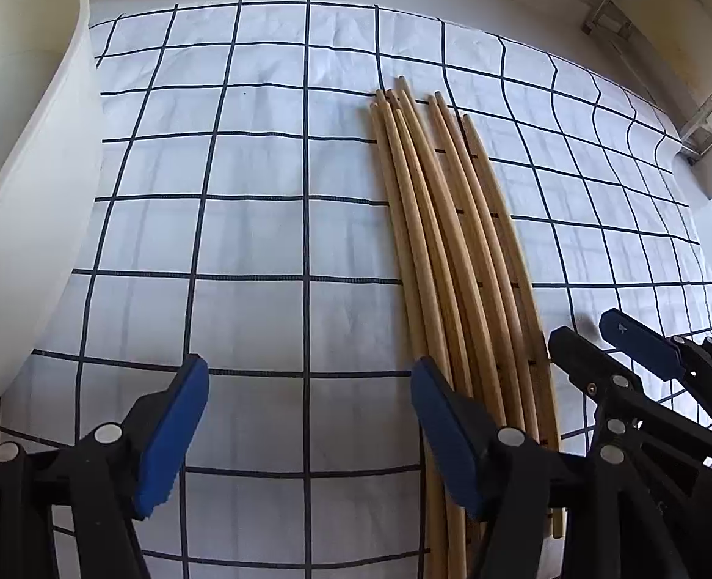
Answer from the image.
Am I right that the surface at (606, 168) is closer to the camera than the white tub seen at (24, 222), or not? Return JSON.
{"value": false}
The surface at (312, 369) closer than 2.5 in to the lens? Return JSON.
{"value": false}
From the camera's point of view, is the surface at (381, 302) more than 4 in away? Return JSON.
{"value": true}
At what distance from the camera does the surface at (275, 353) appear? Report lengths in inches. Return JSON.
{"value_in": 5.6}
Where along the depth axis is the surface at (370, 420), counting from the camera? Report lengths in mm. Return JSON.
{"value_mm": 140}
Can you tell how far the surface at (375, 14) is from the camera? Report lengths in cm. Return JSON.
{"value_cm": 20.4}
